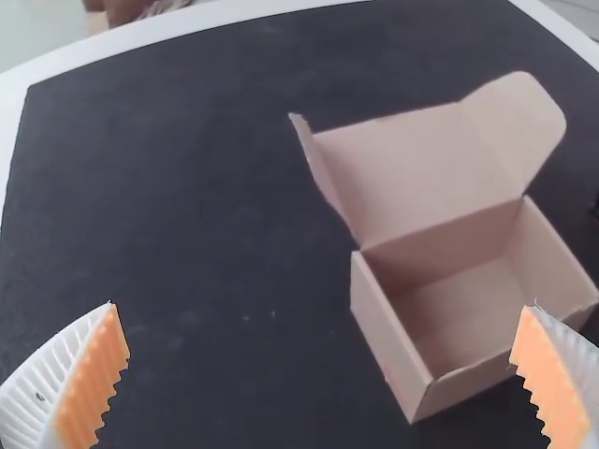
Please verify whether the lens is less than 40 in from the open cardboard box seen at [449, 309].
Yep

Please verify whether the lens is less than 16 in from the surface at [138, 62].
Nope

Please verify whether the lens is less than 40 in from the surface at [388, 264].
Yep

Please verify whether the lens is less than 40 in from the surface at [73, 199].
Yep

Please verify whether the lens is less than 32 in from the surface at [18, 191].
Yep

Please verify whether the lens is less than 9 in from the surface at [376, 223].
Nope

